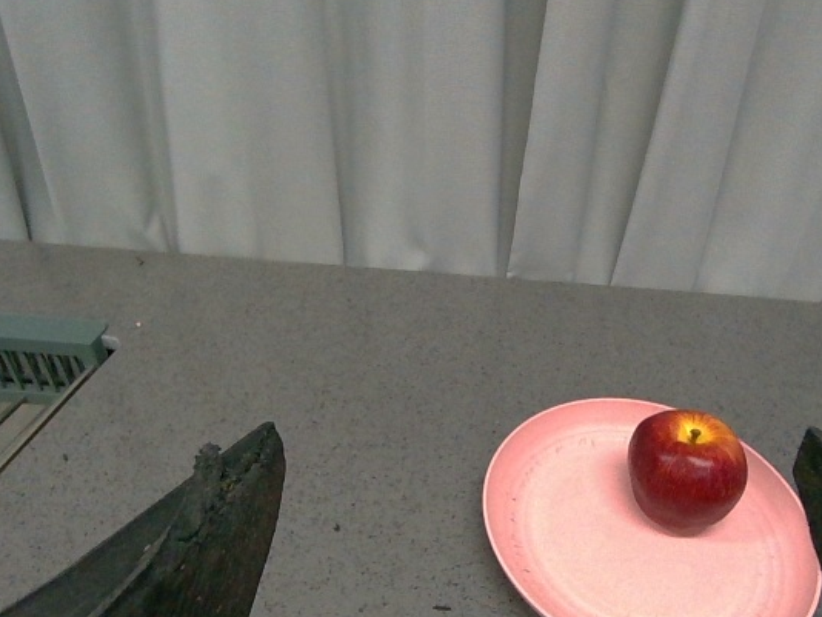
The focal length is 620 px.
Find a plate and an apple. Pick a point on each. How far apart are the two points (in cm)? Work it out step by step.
Plate: at (710, 602), depth ≈ 38.7 cm
Apple: at (688, 471), depth ≈ 39.6 cm
Offset across the image ≈ 8.2 cm
Depth offset = 39.6 − 38.7 = 0.9 cm
Distance = √(offset across the image² + depth offset²) = √(8.2² + 0.9²) = 8.2 cm
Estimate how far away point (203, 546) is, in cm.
7.4
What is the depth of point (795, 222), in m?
0.690
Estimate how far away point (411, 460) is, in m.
0.480
